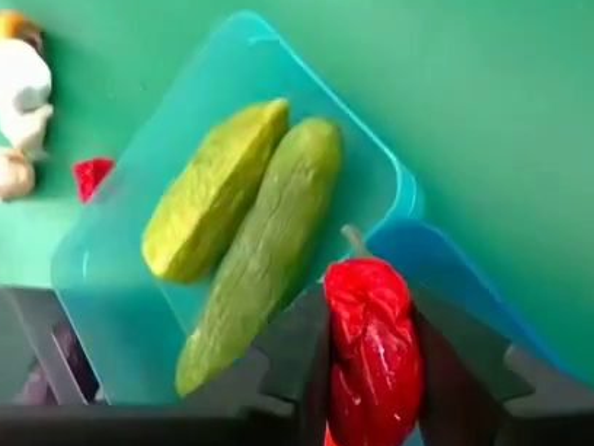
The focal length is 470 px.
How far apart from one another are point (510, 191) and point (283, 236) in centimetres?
10.8

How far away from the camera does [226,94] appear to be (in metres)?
0.304

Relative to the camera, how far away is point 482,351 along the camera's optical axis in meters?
0.070

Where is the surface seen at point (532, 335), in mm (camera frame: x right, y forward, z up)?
(103, 199, -49)

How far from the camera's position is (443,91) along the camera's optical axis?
233mm

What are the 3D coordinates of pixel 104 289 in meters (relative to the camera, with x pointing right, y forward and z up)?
(-0.135, 0.338, -0.047)

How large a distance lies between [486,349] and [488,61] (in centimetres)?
19.3

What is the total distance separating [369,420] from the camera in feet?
0.275

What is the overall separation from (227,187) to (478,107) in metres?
0.131

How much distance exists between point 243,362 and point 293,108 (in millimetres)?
225

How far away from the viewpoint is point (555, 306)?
0.658 feet

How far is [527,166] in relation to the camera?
211 mm

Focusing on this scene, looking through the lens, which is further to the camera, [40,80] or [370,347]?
[40,80]

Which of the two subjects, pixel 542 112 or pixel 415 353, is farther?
pixel 542 112

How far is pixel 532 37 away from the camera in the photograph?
213mm

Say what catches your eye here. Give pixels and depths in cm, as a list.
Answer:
- red pepper [369,356]: 8.5 cm

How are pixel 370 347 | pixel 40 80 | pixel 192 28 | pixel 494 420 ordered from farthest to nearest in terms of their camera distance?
1. pixel 40 80
2. pixel 192 28
3. pixel 370 347
4. pixel 494 420

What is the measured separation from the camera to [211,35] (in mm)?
314
